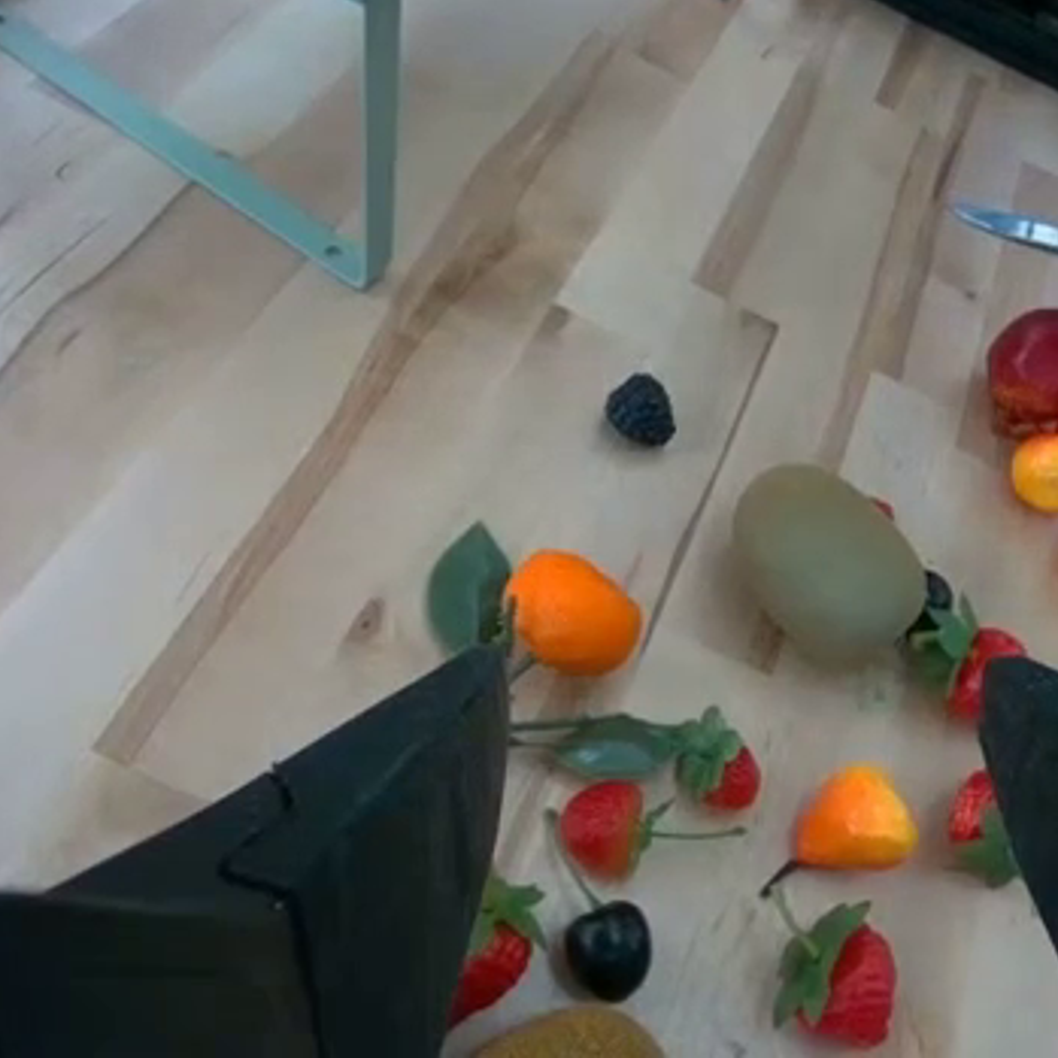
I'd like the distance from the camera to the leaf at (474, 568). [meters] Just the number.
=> 0.321
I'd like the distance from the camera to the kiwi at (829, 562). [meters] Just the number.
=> 0.318
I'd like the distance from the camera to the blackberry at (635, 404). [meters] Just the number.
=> 0.357
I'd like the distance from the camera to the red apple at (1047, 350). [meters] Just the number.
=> 0.402
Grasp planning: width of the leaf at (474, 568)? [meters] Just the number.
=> 0.032
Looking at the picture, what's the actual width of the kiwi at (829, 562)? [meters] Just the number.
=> 0.071
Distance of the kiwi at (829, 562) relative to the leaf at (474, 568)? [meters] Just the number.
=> 0.115
